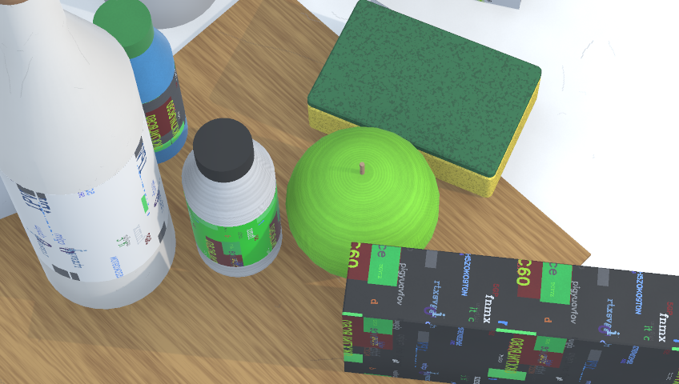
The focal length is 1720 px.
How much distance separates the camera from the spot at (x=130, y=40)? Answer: Maybe 87.4 centimeters.
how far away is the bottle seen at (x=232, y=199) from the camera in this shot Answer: That's 87.1 centimeters.
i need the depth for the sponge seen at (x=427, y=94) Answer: Approximately 96.0 centimeters.
